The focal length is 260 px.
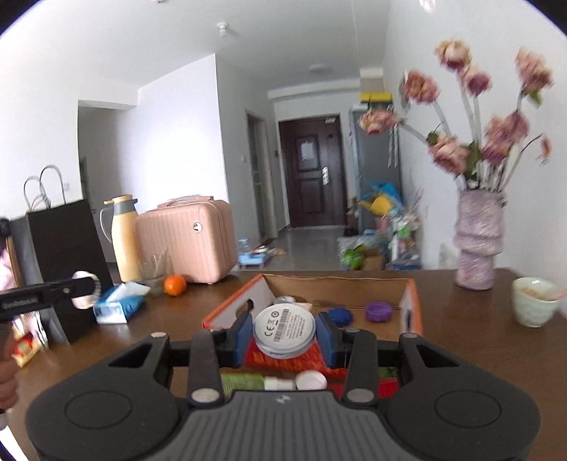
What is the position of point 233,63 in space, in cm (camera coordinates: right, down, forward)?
(-67.3, -251.3, 271.8)

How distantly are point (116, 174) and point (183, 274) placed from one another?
357.3 cm

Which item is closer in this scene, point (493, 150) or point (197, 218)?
point (493, 150)

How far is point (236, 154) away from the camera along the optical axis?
307.4 centimetres

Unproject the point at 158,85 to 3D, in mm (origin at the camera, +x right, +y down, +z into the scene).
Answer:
(-1669, -2268, 2665)

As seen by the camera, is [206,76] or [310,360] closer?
[310,360]

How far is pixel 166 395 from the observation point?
0.173ft

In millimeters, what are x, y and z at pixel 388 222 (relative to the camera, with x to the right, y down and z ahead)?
(952, -310, 2266)

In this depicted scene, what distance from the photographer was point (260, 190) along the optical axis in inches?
162.33

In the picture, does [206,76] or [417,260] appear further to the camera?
[206,76]

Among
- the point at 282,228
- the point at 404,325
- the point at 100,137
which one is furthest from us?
the point at 282,228

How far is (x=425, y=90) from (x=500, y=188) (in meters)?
0.273

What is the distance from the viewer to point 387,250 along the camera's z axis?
229.3 cm

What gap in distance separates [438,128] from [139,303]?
1.673 metres

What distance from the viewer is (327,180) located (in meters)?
4.636

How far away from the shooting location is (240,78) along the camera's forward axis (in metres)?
3.055

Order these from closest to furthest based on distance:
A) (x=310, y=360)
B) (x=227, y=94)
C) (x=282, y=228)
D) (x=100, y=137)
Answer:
(x=310, y=360) → (x=227, y=94) → (x=100, y=137) → (x=282, y=228)

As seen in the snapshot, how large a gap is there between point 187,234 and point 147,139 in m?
3.122

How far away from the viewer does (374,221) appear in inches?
116.80

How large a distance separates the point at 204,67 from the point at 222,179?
57.39 inches

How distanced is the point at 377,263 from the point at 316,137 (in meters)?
3.118

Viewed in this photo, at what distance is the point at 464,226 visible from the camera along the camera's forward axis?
0.506 metres

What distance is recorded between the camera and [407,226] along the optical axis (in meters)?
1.859
